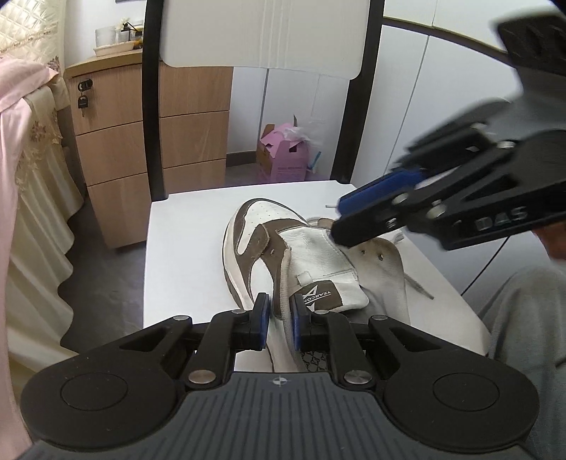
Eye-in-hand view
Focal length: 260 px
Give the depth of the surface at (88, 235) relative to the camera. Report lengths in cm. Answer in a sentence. The surface at (88, 235) lies at roughly 78.0 centimeters from the camera.
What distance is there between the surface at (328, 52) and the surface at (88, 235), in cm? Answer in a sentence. Between the surface at (328, 52) and the surface at (88, 235), the distance is 93.1 centimeters.
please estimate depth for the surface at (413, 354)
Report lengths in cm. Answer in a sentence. The camera is separated from the surface at (413, 354) by 6.5 centimeters.
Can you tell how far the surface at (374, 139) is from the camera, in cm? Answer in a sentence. In camera coordinates, the surface at (374, 139) has a depth of 64.9 centimeters.
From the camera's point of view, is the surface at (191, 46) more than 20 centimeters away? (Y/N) Y
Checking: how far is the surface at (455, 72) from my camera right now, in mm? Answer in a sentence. The surface at (455, 72) has a depth from the camera of 384 millimeters.
